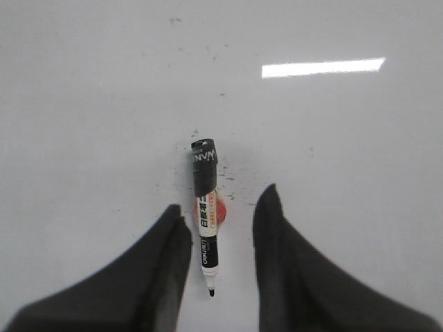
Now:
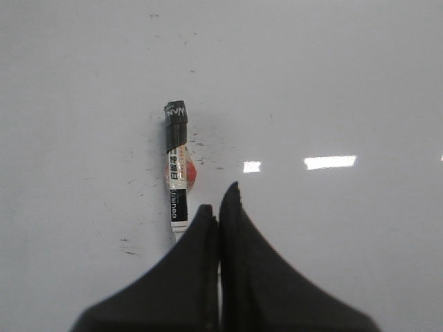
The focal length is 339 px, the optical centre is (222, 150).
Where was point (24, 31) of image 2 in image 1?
[21, 42]
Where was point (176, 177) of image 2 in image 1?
[206, 224]
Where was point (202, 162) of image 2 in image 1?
[232, 198]
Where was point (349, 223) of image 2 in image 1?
[385, 263]
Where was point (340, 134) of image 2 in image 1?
[391, 170]
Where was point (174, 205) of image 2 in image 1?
[204, 251]
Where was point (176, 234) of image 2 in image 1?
[207, 278]
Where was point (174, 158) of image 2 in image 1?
[204, 205]
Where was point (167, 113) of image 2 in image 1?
[195, 156]
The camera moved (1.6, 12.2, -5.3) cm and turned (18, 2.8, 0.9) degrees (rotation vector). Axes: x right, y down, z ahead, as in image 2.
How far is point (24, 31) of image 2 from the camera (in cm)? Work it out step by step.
In image 1: (21, 42)
Lens distortion: small
Corrected for the turn = (21, 42) rotated by (-18, -2.8, -0.9) degrees = (7, 154)
Shift in y = 154 − 31 = 123 px
Pixels from centre = 154 − 150 = 4 px
Depth = (focal length × move down − pixels from centre × move ahead) ÷ shift = (339 × 12.2 − 4 × (-5.3)) ÷ 123 = (4135.8 − (-21.2)) ÷ 123 = 4157 ÷ 123 = 33.8 cm
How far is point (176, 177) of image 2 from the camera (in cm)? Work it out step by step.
In image 1: (206, 224)
Lens distortion: small
Corrected for the turn = (206, 224) rotated by (-18, -2.8, -0.9) degrees = (188, 349)
Shift in y = 349 − 177 = 172 px
Pixels from centre = 349 − 150 = 199 px
Depth = (focal length × move down − pixels from centre × move ahead) ÷ shift = (339 × 12.2 − 199 × (-5.3)) ÷ 172 = (4135.8 − (-1054.7)) ÷ 172 = 5190.5 ÷ 172 = 30.2 cm
